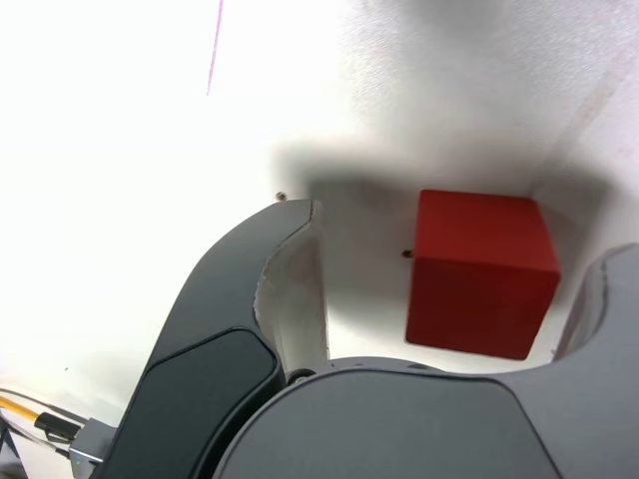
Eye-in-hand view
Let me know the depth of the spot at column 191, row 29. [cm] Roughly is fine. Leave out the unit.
13
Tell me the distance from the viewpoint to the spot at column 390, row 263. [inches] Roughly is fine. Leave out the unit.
7
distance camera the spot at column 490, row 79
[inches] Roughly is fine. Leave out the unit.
5
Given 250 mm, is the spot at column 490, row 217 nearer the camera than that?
yes
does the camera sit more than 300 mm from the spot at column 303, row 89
no
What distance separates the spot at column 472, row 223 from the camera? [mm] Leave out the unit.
125
